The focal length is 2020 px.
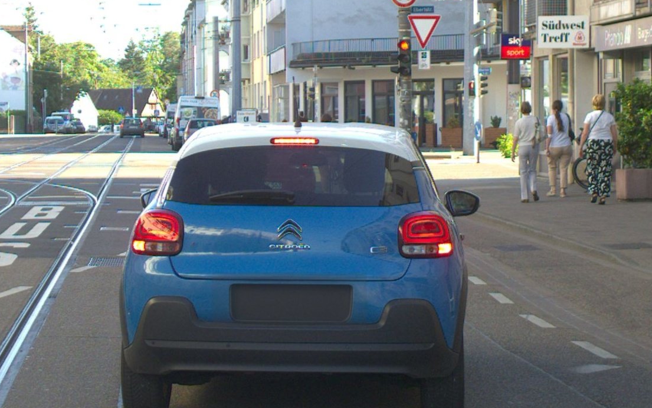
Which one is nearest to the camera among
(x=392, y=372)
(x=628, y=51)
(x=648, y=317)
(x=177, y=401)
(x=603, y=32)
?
(x=392, y=372)

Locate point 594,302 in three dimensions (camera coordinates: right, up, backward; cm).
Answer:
(225, -81, -1708)

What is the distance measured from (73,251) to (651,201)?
12.1 m

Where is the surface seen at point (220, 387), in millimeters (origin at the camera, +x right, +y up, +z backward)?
(-527, -909, -10127)

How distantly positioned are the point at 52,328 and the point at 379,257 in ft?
17.5

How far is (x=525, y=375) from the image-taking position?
39.8ft

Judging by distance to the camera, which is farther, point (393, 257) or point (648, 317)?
point (648, 317)

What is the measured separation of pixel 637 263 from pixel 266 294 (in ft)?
40.3

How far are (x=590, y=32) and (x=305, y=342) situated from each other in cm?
2951

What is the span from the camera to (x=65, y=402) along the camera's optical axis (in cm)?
1074

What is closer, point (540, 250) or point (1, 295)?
point (1, 295)

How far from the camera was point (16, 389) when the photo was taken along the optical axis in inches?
441

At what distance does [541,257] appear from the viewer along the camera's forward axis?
22355mm

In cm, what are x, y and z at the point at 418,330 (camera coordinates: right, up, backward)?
(42, -57, -921)

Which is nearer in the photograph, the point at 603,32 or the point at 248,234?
the point at 248,234

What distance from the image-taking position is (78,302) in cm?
1640

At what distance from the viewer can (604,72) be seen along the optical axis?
39.3m

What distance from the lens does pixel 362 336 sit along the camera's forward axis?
9261 millimetres

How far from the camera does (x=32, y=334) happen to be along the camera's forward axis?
1395cm

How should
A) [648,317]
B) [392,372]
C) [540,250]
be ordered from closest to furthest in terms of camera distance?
[392,372]
[648,317]
[540,250]

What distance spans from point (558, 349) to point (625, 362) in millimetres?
761

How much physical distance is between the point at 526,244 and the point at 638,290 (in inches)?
262

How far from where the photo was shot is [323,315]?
9.24m
